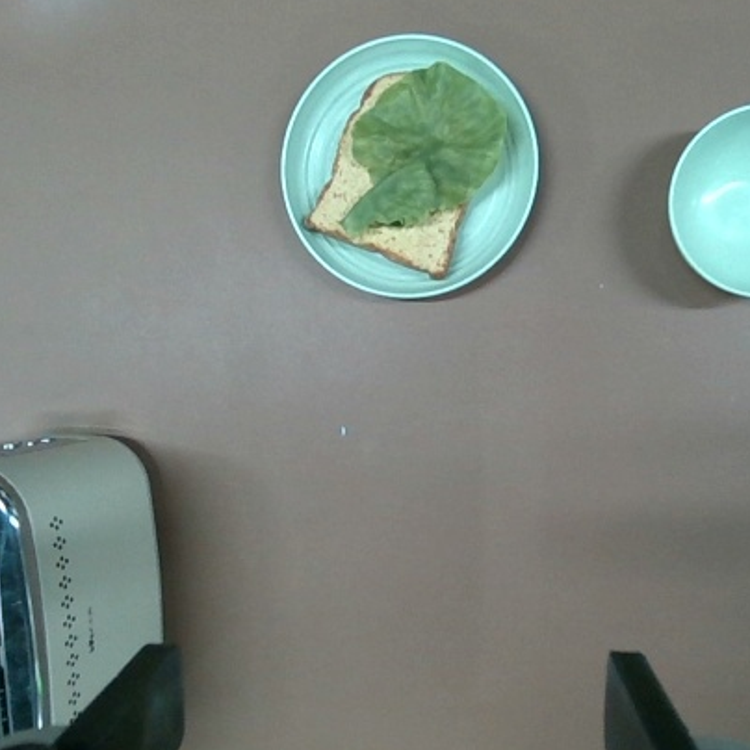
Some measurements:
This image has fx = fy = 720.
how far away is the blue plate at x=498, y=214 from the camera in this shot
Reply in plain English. The blue plate at x=498, y=214 has a depth from the camera of 0.560 m.
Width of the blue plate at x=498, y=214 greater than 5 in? yes
